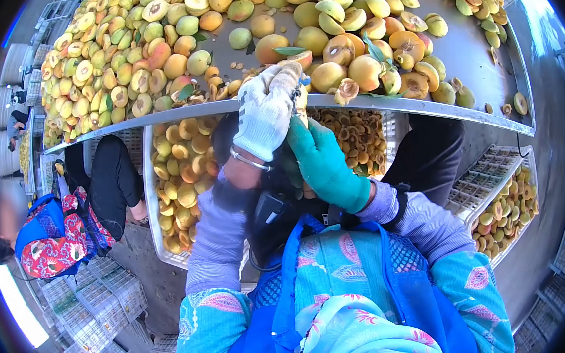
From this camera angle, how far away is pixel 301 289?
0.207m

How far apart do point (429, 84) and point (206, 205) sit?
0.417m

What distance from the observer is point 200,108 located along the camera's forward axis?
0.347 meters

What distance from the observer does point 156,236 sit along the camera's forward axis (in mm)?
619

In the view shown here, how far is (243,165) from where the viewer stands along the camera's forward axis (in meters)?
0.232

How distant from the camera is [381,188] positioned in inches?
9.02

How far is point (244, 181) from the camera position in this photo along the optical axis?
0.241 metres

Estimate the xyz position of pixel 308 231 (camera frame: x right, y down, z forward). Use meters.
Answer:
(0.042, 0.092, 0.329)

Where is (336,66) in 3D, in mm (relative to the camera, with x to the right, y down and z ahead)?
(82, -167, 270)

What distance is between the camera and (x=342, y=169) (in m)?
0.220

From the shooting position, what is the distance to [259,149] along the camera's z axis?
22.0cm

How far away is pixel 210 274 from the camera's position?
247mm

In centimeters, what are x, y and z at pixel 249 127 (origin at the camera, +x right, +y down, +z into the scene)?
(-3.6, -5.3, 21.4)

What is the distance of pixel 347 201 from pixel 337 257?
0.074m
